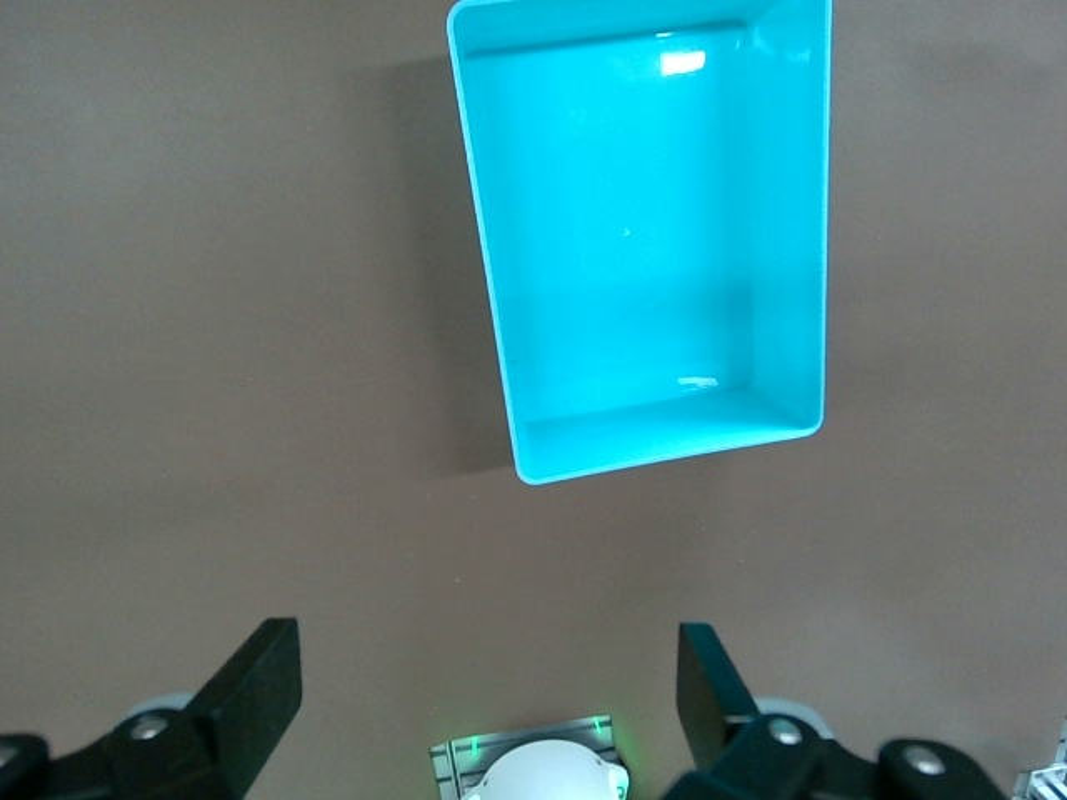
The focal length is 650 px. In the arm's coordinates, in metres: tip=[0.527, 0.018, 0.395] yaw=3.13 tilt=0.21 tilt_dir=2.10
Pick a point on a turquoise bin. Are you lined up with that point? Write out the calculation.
Turquoise bin: at (646, 137)
Where the gripper would land: (466, 335)
Gap right in the picture: about 0.148 m
Gap up in the picture: about 0.154 m
Picture right, in the arm's axes = (cos(yaw), sin(yaw)) = (cos(3.13), sin(3.13)) = (-1.000, 0.012)
Picture up, in the arm's axes = (-sin(yaw), cos(yaw)) = (-0.012, -1.000)
Move = gap right * picture right + gap up * picture up = 0.148 * (-1.000, 0.012) + 0.154 * (-0.012, -1.000) = (-0.150, -0.152) m
New position = tip + move = (0.527, 0.018) + (-0.150, -0.152) = (0.377, -0.134) m
Length of the move = sqrt((-0.150)^2 + (-0.152)^2) = 0.214 m
Lined up (within 0.02 m)? 0.214 >= 0.02, so no
